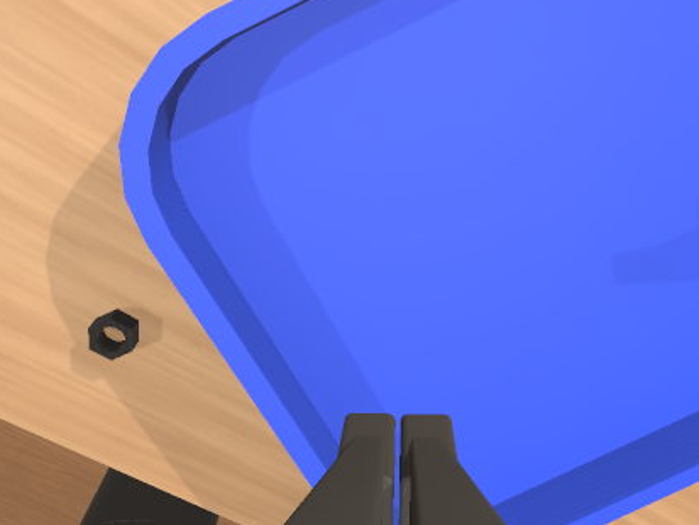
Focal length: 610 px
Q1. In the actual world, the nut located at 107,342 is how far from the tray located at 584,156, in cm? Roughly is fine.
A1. 16

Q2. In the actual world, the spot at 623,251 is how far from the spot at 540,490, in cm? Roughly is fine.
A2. 10

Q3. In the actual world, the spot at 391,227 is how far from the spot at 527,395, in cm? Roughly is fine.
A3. 8

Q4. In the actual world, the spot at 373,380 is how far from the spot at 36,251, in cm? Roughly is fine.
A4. 11

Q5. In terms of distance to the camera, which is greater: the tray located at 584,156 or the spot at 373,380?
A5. spot at 373,380

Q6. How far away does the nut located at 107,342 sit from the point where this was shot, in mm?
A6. 205

